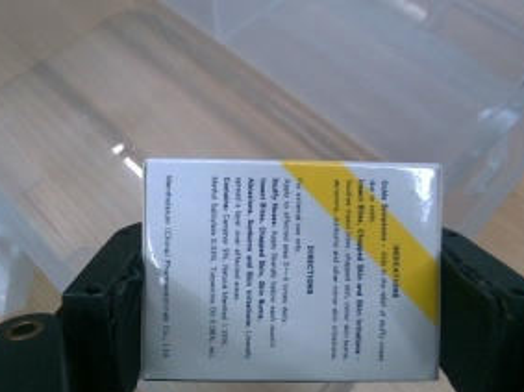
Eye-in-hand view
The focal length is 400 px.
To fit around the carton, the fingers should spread 0.060 m.
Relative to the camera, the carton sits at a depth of 0.082 m.
